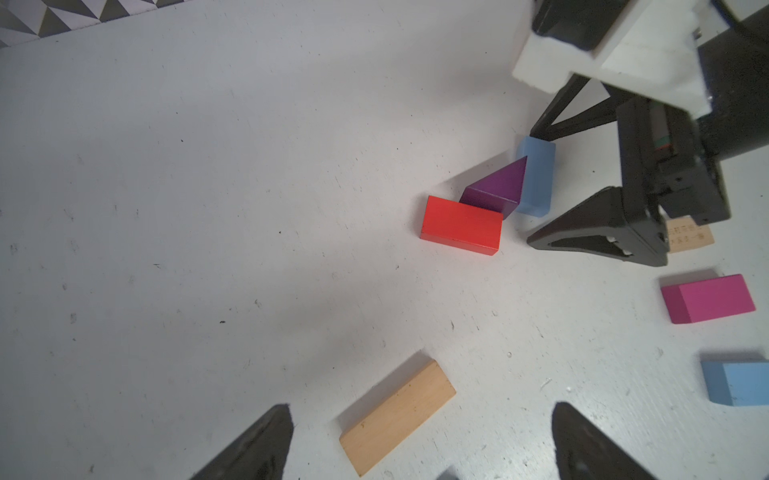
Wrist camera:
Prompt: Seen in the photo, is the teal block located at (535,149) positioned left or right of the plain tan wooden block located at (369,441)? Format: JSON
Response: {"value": "right"}

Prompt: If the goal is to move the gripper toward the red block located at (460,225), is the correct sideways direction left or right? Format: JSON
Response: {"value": "right"}

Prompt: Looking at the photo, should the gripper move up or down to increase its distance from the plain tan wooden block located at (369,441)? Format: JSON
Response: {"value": "up"}

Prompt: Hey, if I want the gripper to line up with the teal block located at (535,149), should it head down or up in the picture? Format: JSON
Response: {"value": "up"}

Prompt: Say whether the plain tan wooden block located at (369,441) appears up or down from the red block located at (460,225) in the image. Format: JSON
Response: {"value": "down"}

